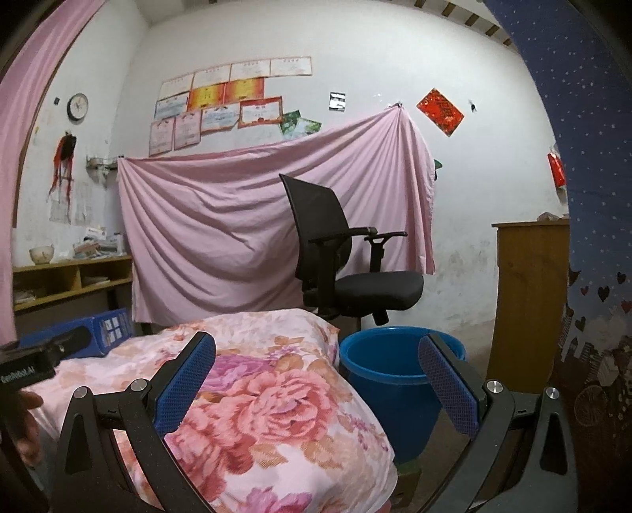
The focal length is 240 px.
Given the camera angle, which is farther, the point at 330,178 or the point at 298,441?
the point at 330,178

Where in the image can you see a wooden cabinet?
(529, 300)

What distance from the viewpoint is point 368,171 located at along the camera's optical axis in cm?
130.3

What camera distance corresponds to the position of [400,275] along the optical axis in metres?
1.022

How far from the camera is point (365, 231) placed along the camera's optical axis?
68.4 centimetres

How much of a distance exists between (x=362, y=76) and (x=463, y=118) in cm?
83.3

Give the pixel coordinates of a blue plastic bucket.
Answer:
(391,375)

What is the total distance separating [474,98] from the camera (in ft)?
4.426

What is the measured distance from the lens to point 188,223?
121.5cm

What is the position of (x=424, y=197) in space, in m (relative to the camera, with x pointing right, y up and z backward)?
(0.619, 0.365, -1.221)

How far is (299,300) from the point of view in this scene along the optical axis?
1.297 metres

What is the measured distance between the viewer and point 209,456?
144 mm

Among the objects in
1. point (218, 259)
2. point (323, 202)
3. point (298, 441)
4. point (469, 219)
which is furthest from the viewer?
point (469, 219)

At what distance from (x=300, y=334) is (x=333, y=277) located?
1.216ft

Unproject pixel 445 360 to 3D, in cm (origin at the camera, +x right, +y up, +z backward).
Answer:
(5.2, -3.8, -7.9)

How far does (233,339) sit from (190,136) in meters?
1.383

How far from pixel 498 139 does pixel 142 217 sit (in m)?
2.681

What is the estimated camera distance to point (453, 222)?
139.8 cm
